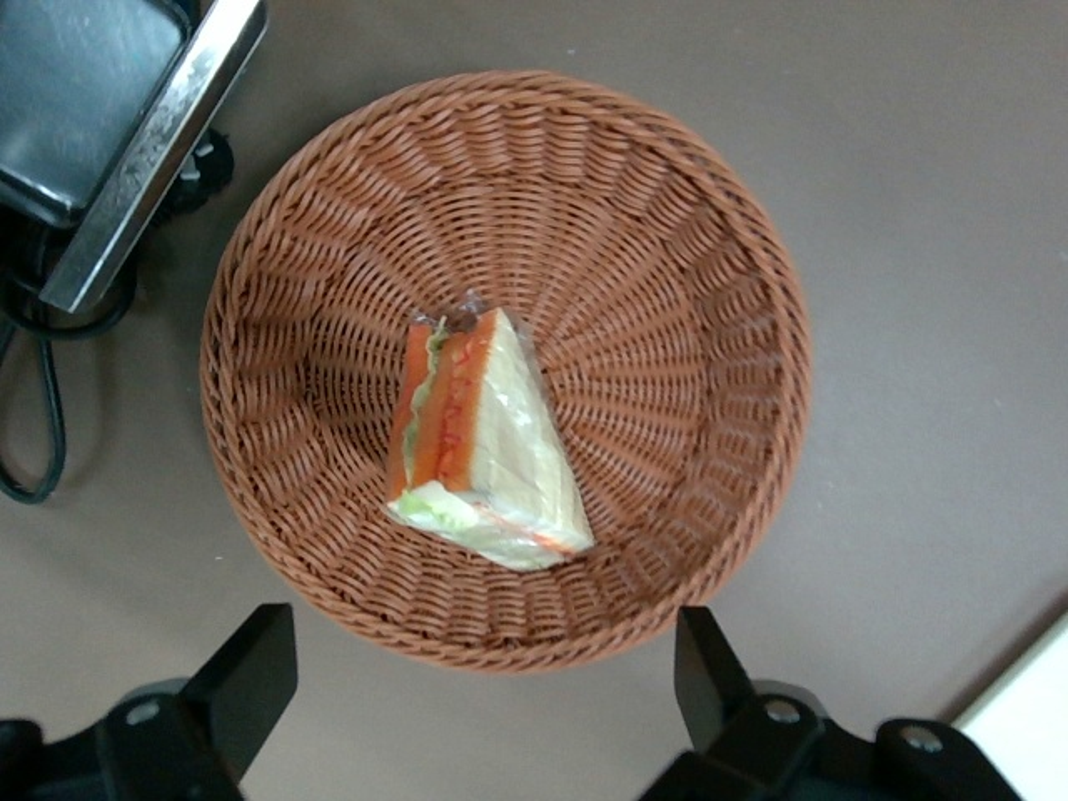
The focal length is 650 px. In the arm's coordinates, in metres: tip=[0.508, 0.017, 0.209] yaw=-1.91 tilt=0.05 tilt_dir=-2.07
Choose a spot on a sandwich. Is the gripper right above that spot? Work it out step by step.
Sandwich: pixel (479, 444)
Spot straight below the gripper: (495, 505)
Offset right in the picture ~ -0.005 m
Offset up in the picture ~ 0.024 m
Picture right, in the arm's axes = (cos(yaw), sin(yaw)) = (cos(-1.91), sin(-1.91)) = (-0.333, -0.943)
Picture up, in the arm's axes = (-sin(yaw), cos(yaw)) = (0.943, -0.333)
Move = offset right * picture right + offset up * picture up = -0.005 * (-0.333, -0.943) + 0.024 * (0.943, -0.333) = (0.024, -0.003) m
New position = tip + move = (0.508, 0.017) + (0.024, -0.003) = (0.532, 0.014) m
Length of the move = sqrt(0.024**2 + (-0.003)**2) = 0.024 m
Lined up (within 0.02 m)? 0.024 >= 0.02, so no
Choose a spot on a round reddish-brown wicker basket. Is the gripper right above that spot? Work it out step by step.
Round reddish-brown wicker basket: pixel (668, 234)
Spot straight below the gripper: (495, 505)
Offset right in the picture ~ 0.090 m
Offset up in the picture ~ 0.110 m
Picture right, in the arm's axes = (cos(yaw), sin(yaw)) = (cos(-1.91), sin(-1.91)) = (-0.333, -0.943)
Picture up, in the arm's axes = (-sin(yaw), cos(yaw)) = (0.943, -0.333)
Move = offset right * picture right + offset up * picture up = 0.090 * (-0.333, -0.943) + 0.110 * (0.943, -0.333) = (0.074, -0.121) m
New position = tip + move = (0.508, 0.017) + (0.074, -0.121) = (0.582, -0.104) m
Length of the move = sqrt(0.074**2 + (-0.121)**2) = 0.142 m
Lined up (within 0.02 m)? 0.142 >= 0.02, so no
